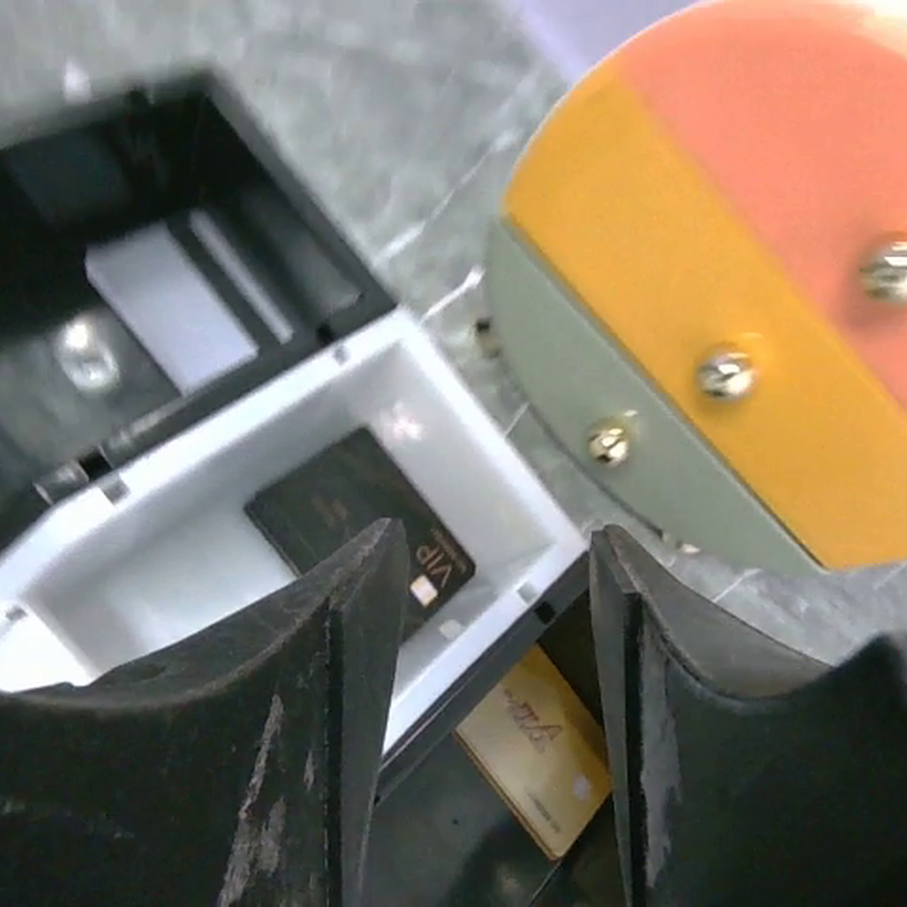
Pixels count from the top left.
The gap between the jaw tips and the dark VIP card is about 195 millimetres.
